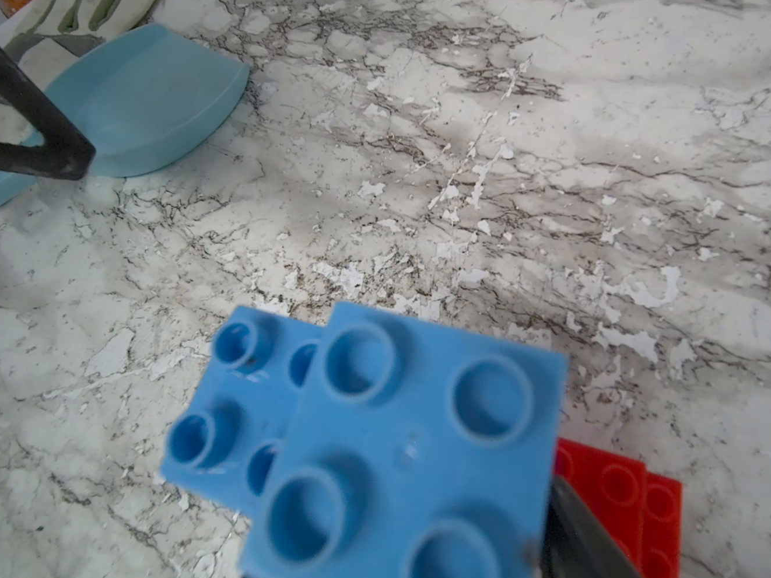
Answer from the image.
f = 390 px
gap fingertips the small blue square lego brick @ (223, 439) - 2.1 inches
